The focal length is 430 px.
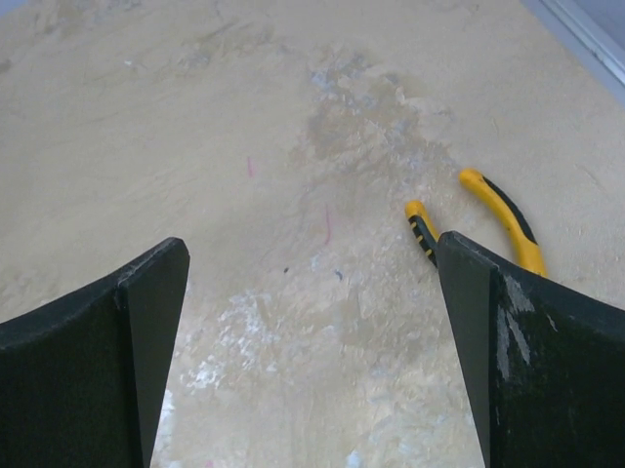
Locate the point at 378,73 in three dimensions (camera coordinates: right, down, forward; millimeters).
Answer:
(53, -128, 341)

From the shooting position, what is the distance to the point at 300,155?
1.048ft

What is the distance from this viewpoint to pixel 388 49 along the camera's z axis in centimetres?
34.9

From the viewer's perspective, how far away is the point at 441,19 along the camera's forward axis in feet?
1.159

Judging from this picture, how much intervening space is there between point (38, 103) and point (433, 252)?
14.85 inches

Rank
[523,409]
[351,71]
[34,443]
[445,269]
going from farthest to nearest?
[351,71], [445,269], [523,409], [34,443]

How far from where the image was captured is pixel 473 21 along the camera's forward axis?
13.67 inches

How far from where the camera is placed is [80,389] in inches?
3.31

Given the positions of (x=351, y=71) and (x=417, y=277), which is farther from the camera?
(x=351, y=71)

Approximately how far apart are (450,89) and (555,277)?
15.8 cm

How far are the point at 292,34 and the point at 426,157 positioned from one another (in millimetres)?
172

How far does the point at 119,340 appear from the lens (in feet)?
0.332

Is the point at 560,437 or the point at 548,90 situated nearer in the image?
the point at 560,437

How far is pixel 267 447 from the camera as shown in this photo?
0.789 ft

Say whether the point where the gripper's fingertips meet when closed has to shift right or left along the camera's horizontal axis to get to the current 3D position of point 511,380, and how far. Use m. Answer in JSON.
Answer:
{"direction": "right", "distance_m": 0.049}

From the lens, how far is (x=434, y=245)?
0.260 m

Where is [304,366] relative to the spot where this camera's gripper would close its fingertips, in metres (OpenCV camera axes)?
(-0.002, 0.052, 0.108)

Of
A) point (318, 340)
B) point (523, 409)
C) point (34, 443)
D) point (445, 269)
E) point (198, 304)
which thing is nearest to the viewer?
point (34, 443)

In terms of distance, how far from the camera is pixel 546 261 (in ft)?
0.848

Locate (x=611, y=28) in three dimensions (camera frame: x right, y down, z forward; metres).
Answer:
(0.220, -0.151, 0.311)

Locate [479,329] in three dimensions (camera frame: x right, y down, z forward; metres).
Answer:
(0.046, 0.026, 0.116)

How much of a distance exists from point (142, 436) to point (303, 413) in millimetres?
148

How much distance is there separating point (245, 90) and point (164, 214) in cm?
12.5

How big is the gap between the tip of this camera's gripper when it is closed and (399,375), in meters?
0.123

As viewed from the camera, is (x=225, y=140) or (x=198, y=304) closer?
(x=198, y=304)

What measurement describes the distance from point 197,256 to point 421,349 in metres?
0.162

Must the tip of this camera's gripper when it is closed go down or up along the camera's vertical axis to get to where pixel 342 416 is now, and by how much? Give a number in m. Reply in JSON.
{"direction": "down", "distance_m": 0.077}
